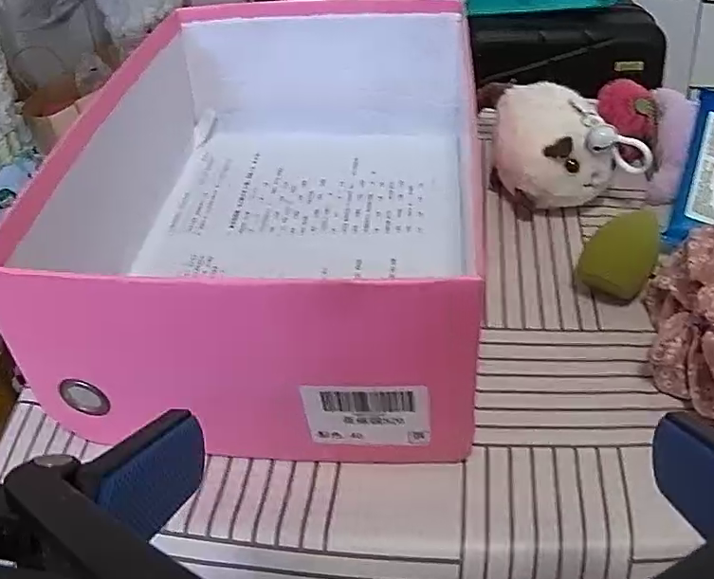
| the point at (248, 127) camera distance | 49.5 cm |
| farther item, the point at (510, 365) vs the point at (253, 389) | The point at (510, 365) |
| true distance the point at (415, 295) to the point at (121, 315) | 10.5 cm |
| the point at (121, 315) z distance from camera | 24.5 cm |
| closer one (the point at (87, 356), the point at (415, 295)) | The point at (415, 295) |
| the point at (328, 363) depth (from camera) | 25.0 cm |
